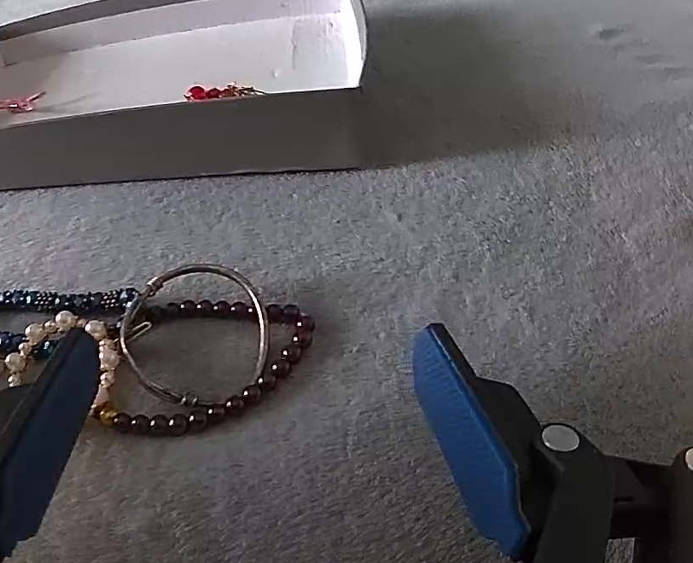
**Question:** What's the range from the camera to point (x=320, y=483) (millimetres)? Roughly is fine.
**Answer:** 124

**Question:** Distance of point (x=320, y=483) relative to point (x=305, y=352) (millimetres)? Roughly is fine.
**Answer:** 42

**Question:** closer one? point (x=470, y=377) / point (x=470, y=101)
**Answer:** point (x=470, y=377)

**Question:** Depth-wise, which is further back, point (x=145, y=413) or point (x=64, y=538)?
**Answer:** point (x=145, y=413)

